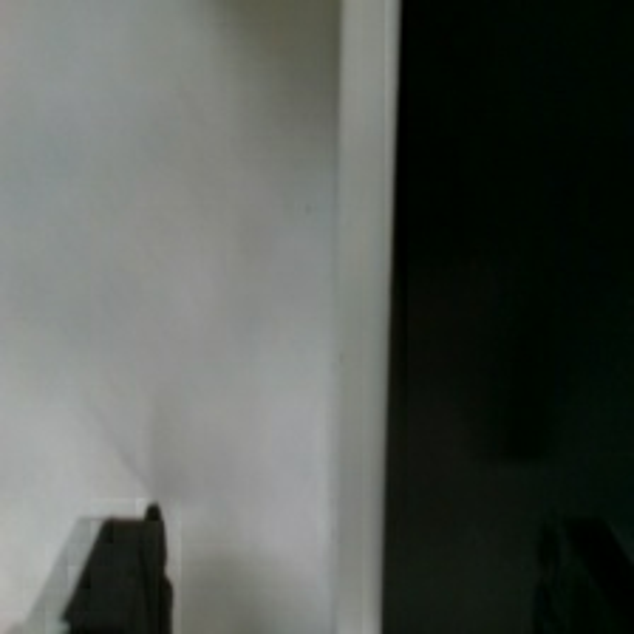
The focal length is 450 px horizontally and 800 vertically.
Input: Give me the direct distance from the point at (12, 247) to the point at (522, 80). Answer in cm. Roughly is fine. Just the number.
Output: 10
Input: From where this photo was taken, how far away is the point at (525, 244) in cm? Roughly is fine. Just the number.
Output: 9
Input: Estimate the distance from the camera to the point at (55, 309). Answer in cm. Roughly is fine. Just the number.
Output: 9
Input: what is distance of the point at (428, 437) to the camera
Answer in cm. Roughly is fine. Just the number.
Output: 9
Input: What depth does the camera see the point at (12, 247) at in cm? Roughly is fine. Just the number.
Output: 9
